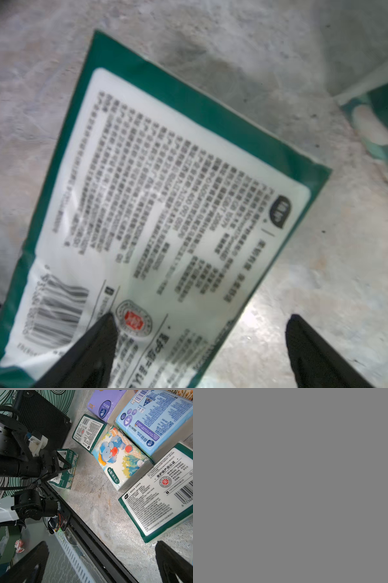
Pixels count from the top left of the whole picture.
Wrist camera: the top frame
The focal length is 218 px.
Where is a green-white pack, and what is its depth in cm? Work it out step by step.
Position in the image: (164, 200)
Edge pixels: (36, 202), (236, 322)
Apparent size = sqrt((236 - 36)^2 + (322 - 202)^2) = 233 px
True size ≈ 9.3 cm
Distance = focal length * true size / apparent size = 218 * 9.3 / 233 = 8.7 cm
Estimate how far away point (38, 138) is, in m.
0.131
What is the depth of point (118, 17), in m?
0.117
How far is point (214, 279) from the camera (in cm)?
8.6
